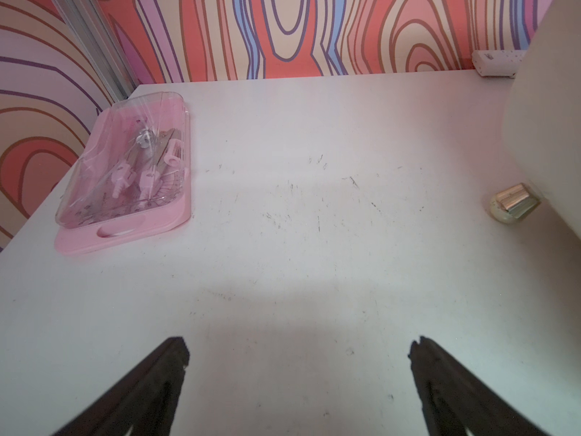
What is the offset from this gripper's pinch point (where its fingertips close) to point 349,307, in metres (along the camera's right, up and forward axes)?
(0.038, -0.008, 0.069)

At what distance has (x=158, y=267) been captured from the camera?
0.194 meters

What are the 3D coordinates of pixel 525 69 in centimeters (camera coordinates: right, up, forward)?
(13.9, 8.3, 13.9)

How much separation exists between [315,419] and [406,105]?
1.031 feet

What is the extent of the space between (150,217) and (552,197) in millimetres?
284

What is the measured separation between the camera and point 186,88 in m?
0.363

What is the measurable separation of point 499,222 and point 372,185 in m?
0.104

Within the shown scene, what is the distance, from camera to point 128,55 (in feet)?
1.242

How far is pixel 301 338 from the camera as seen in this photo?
157mm

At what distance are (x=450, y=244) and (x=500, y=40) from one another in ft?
1.133

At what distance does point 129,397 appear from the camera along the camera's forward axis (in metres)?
0.069

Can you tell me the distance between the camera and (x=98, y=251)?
8.13 inches

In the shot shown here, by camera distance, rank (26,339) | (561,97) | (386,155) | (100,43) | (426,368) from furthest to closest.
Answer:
(100,43), (386,155), (26,339), (561,97), (426,368)

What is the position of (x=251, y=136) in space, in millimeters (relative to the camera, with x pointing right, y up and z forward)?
(-45, 89, 284)

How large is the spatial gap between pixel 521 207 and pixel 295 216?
174mm

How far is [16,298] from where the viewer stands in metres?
0.189

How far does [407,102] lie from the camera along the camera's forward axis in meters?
0.303

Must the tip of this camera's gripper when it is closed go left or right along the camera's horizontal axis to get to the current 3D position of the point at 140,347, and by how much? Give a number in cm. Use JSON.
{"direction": "left", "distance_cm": 9.9}

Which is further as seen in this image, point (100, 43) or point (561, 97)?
point (100, 43)

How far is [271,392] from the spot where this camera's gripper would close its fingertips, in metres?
0.065

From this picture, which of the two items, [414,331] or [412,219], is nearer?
[414,331]

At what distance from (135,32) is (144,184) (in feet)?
0.903

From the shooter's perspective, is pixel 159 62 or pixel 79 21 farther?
pixel 159 62

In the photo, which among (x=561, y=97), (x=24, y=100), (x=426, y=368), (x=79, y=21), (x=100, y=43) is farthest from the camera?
(x=100, y=43)

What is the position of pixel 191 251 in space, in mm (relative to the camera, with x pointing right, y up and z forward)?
(-80, -25, 200)

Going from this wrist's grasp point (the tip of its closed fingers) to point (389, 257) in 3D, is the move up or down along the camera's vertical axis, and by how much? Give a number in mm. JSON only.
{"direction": "up", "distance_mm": 21}

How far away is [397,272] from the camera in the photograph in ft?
0.579
